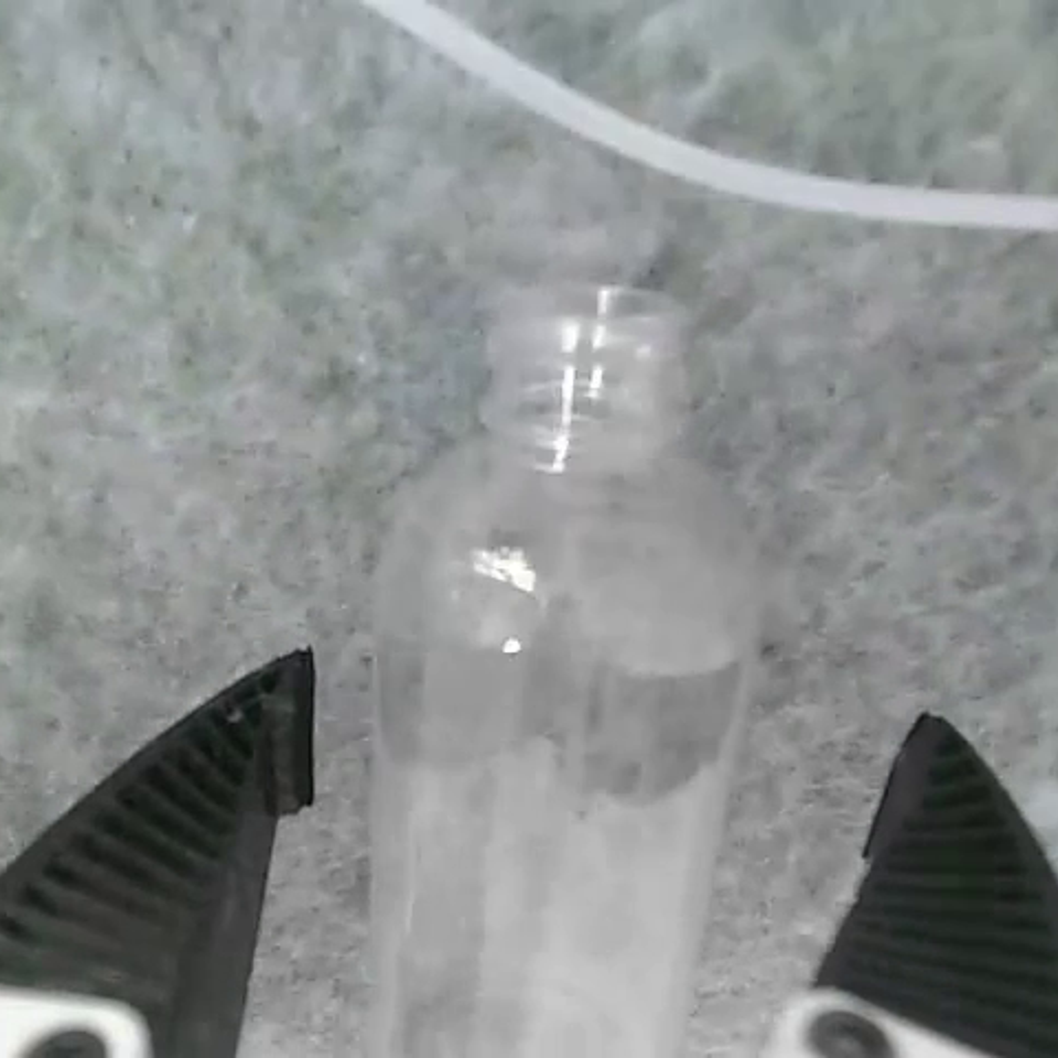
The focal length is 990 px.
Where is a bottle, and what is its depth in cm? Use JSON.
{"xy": [567, 585], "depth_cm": 12.5}
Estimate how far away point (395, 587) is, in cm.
13.4
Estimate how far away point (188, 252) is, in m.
0.12
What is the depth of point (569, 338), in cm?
12.4
